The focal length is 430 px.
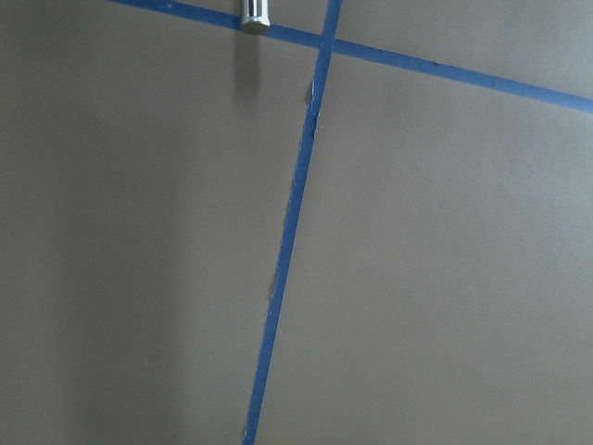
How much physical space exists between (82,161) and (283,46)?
174 mm

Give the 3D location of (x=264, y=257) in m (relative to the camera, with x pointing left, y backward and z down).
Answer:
(0.027, -0.344, 0.029)

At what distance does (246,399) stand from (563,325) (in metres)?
0.29

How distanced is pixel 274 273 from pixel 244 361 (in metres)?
0.08

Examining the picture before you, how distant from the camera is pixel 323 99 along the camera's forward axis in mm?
334

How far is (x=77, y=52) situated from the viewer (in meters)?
0.31

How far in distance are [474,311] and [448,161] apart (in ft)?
0.43

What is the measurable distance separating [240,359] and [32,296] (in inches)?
6.59

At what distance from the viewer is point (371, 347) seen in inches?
14.31

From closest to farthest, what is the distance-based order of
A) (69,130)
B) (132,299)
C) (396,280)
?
(69,130) < (132,299) < (396,280)

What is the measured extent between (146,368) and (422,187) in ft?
0.88

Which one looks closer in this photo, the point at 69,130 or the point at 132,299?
the point at 69,130

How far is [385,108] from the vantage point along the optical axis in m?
0.34

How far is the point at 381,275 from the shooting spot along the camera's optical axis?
35.7cm

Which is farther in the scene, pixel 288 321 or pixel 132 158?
pixel 288 321

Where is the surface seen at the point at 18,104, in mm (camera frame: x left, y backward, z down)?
(203, -310, -85)

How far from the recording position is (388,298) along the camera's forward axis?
1.181 ft

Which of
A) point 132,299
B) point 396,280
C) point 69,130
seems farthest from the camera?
point 396,280

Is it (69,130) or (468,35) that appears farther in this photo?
(468,35)

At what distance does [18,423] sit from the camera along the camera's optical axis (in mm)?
338

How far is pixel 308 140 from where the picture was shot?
0.34m

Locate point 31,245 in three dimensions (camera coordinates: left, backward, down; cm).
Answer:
(20.1, -32.3, 1.8)

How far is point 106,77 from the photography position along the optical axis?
314mm
